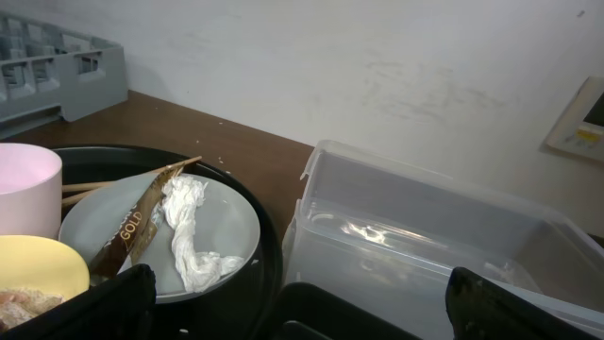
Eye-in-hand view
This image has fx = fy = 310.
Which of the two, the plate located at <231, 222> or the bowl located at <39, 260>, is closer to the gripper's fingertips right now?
The bowl
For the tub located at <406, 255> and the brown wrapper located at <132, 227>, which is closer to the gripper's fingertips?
The tub
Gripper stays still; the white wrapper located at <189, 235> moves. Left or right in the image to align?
Right
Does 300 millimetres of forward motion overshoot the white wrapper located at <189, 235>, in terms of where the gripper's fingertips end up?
Yes
